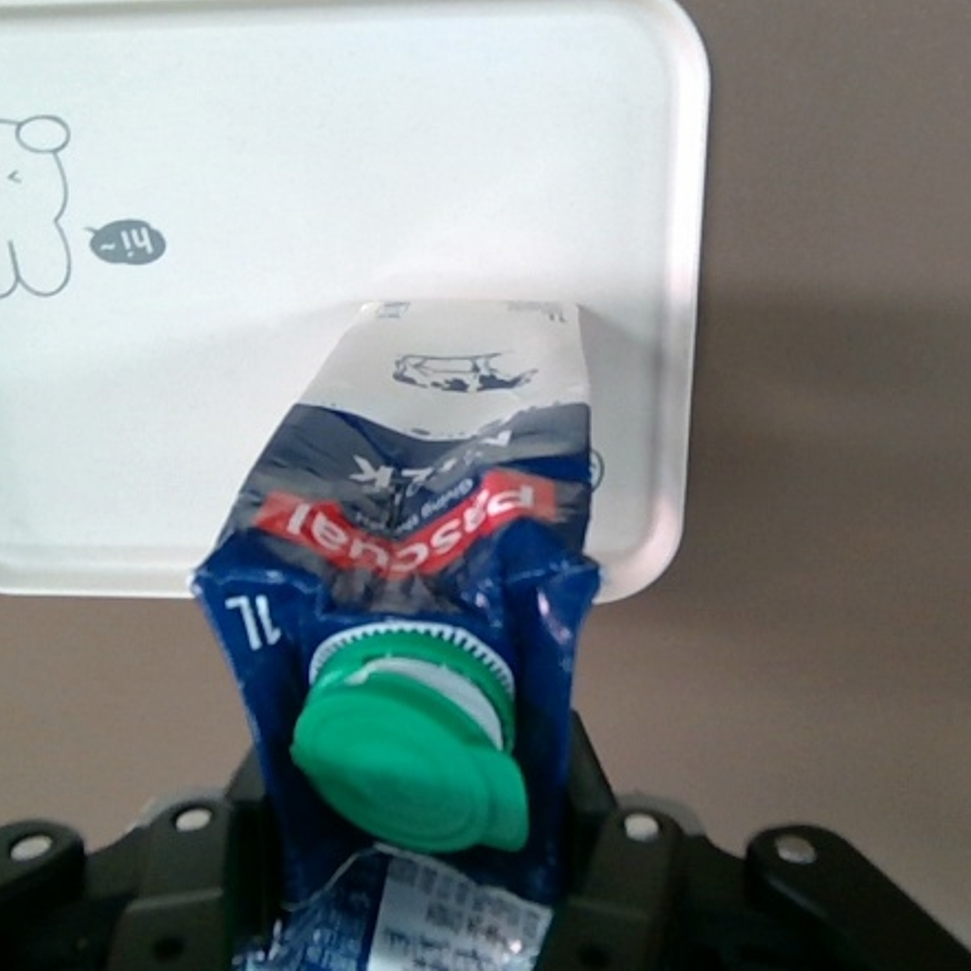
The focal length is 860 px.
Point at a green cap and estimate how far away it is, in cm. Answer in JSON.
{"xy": [404, 733], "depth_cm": 11.6}
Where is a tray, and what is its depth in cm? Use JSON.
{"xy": [115, 210], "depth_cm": 30.5}
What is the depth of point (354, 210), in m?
0.299
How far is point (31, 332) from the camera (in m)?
0.324
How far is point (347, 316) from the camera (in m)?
0.314
